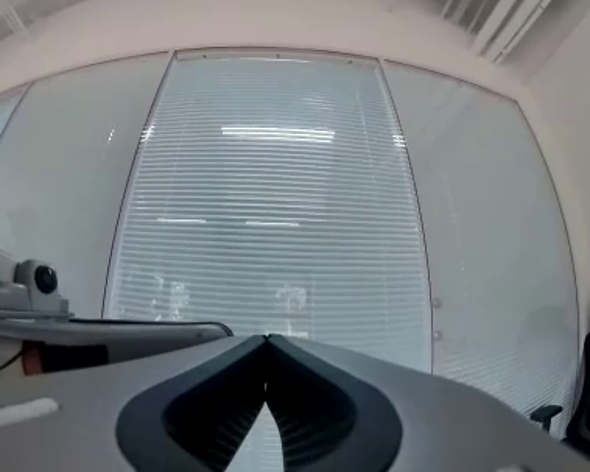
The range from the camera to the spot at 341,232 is 0.754 meters.
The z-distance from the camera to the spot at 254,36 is 0.939 meters.
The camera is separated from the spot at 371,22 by 1.095 meters.
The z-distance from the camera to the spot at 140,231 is 0.651 meters.
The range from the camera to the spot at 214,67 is 0.865 meters.
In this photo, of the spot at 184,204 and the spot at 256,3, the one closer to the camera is the spot at 184,204.
